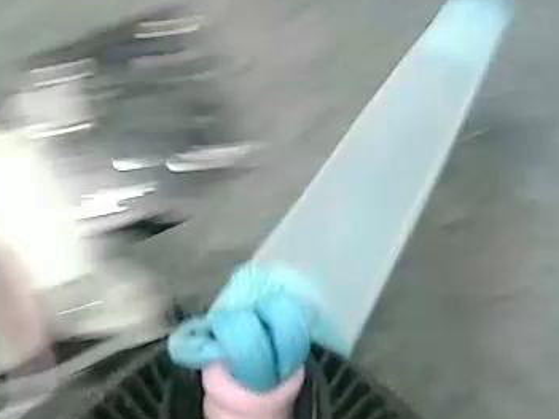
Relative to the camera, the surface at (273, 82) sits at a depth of 14.4 inches.
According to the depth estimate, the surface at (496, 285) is 13.7 inches from the camera.
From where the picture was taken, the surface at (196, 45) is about 14.4 inches away.
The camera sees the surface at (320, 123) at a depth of 14.3 inches.
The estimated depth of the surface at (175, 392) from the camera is 4.5 inches.
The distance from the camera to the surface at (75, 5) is 14.2 inches.
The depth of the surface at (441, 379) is 12.8 inches.
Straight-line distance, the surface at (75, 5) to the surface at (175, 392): 11.4 inches.
